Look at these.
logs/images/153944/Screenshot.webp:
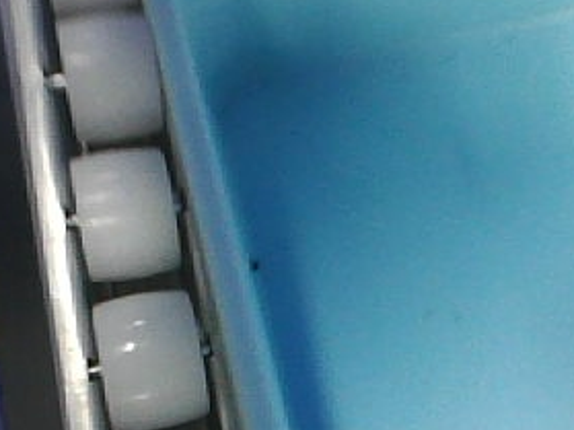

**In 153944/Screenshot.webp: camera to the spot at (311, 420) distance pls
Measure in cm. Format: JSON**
{"answer_cm": 23.2}

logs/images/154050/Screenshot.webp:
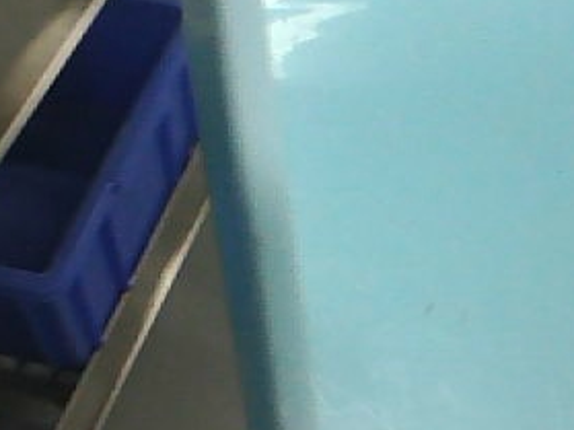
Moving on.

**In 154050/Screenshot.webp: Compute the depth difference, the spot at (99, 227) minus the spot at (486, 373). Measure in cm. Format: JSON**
{"answer_cm": 68.8}

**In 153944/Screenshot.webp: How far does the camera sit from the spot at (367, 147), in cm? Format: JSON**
{"answer_cm": 25.3}

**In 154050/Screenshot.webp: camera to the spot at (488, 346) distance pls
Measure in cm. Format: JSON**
{"answer_cm": 17.7}

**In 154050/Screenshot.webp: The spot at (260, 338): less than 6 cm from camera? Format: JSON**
{"answer": false}

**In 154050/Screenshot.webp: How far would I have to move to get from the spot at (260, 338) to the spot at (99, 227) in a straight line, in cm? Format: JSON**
{"answer_cm": 77.0}

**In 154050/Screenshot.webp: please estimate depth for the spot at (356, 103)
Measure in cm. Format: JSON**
{"answer_cm": 20.6}

